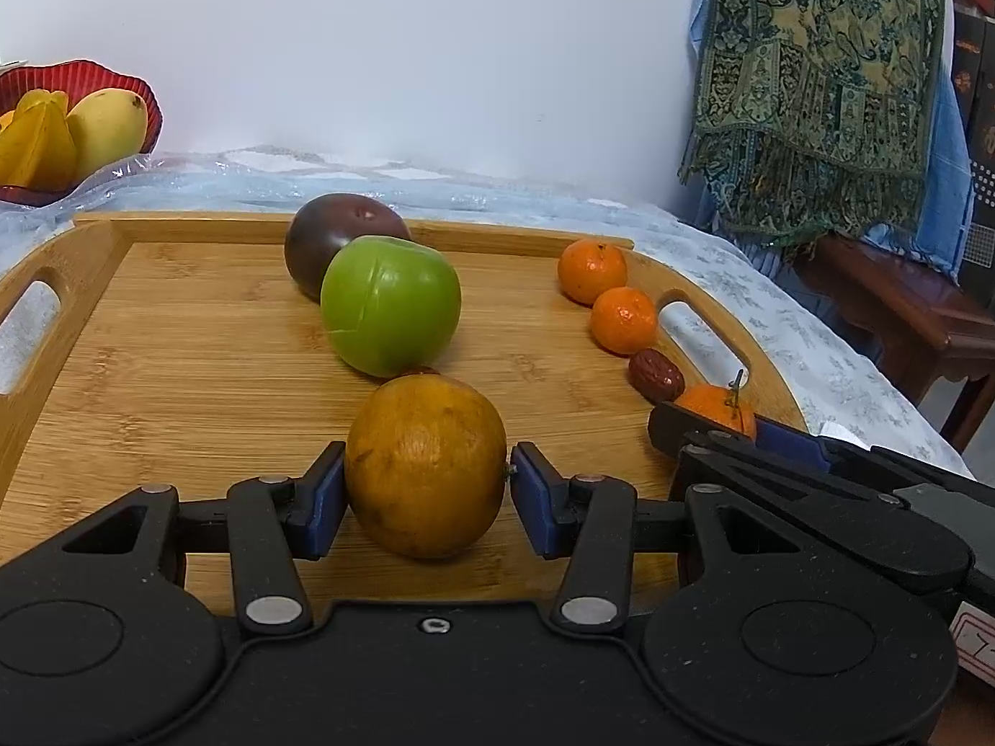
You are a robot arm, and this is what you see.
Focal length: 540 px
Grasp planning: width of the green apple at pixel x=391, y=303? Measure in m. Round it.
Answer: The green apple at pixel x=391, y=303: about 0.06m.
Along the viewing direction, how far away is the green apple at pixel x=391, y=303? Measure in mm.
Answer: It's about 200mm away.
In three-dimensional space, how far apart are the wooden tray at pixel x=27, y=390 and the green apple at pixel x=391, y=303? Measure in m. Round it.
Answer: It comes to 0.16m.
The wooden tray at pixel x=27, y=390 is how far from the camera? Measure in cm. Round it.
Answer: It's 17cm away.
